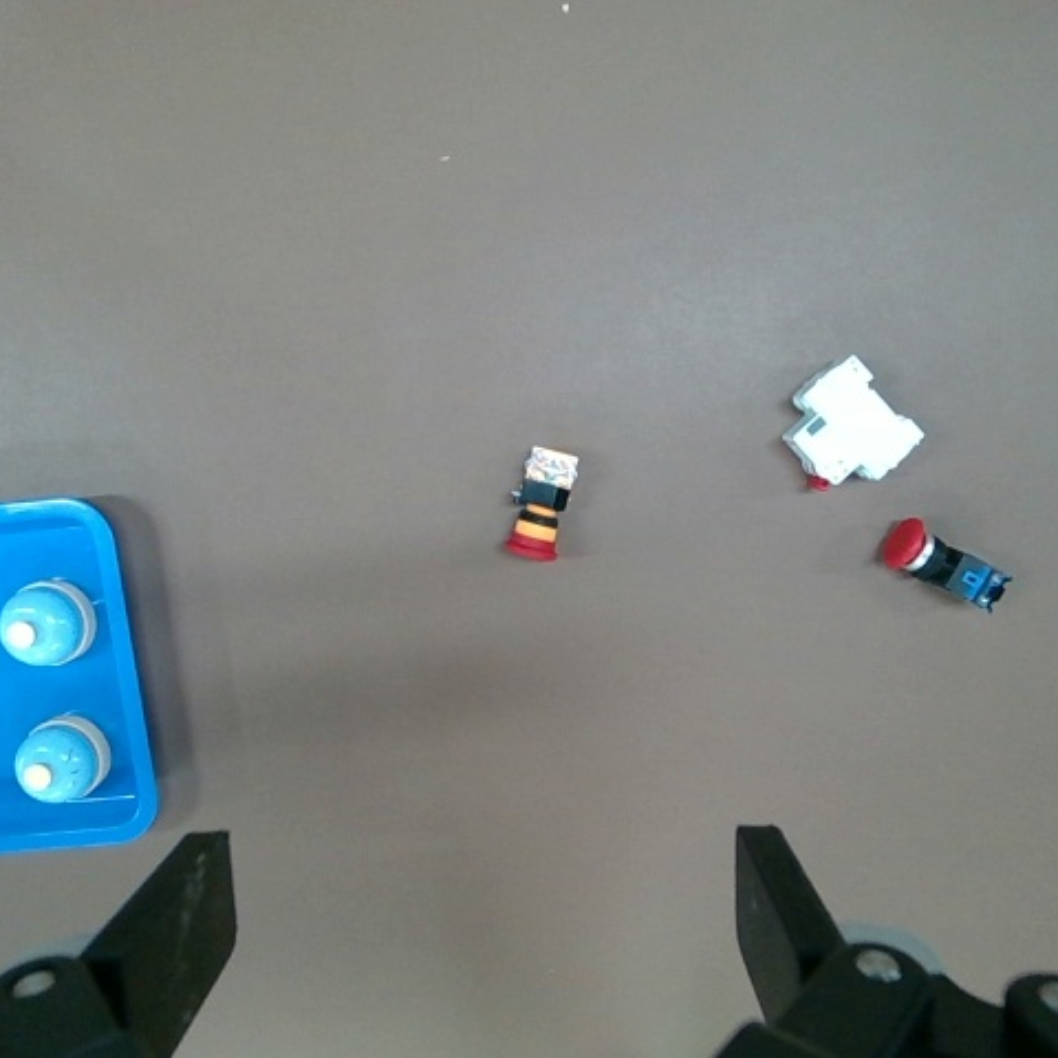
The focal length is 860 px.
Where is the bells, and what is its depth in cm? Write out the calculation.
Location: (47, 627)
Opposite edges: (48, 580), (48, 666)
Size in the image = 666 - 580 = 86 px
Actual size ≈ 6.3 cm
Depth = focal length * actual size / size in the image = 860 * 6.3 / 86 = 63.0 cm
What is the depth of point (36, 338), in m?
0.621
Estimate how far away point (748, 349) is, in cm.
59.6
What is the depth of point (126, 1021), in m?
0.110
